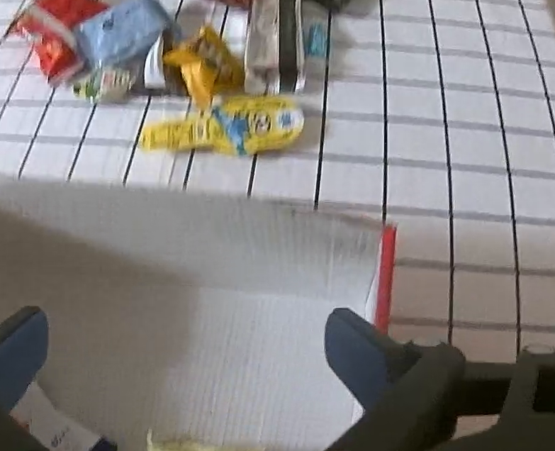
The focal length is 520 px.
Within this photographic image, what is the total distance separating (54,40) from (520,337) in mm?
439

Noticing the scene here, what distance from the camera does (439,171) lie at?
36.5 cm

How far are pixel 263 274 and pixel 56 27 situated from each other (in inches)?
11.96

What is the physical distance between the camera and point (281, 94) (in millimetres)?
406

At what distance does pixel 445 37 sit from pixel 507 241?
0.191 m

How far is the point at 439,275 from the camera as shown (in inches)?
13.05

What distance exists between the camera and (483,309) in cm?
31.8

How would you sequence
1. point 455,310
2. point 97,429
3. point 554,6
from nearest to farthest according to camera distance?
point 97,429, point 455,310, point 554,6

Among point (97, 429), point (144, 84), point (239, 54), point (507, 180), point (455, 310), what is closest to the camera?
point (97, 429)

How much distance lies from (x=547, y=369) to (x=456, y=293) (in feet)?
0.827

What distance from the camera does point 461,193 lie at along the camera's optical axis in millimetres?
356

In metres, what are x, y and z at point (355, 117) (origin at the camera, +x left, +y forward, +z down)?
(-0.060, 0.391, -0.080)

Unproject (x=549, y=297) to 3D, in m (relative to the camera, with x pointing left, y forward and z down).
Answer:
(-0.183, 0.317, 0.049)

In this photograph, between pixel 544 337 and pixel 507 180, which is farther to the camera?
pixel 507 180

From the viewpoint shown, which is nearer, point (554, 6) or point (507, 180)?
point (507, 180)

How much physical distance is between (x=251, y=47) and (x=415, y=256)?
0.206 m

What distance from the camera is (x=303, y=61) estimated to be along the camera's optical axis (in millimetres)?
397

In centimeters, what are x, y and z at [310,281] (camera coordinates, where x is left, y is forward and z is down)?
(-1.9, 30.1, 3.2)

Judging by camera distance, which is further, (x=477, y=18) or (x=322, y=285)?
(x=477, y=18)

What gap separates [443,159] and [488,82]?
0.091 meters

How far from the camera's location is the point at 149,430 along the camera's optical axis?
29.5cm

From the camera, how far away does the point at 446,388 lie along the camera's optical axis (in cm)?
8.0

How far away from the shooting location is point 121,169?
38.3 centimetres
